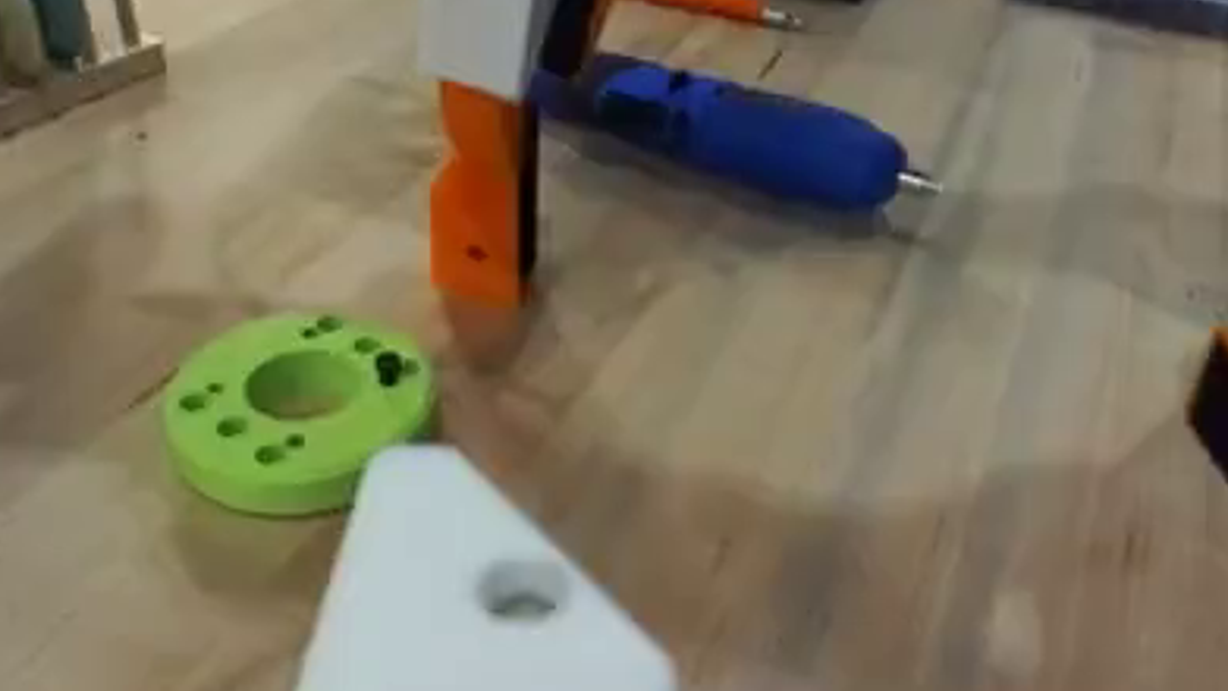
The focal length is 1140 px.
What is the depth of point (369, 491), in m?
0.146
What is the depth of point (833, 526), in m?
0.387
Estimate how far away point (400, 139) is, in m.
0.572
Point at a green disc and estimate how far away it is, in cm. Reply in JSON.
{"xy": [309, 391], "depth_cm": 40.8}
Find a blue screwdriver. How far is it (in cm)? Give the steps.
Pixel: (761, 139)
Endpoints: (726, 181), (749, 89)
Span in the image = sqrt((749 - 726)^2 + (181 - 89)^2) = 95 px
Physical span ≈ 4.5 cm
Depth = focal length * physical span / span in the image = 1140 * 4.5 / 95 = 54.0 cm
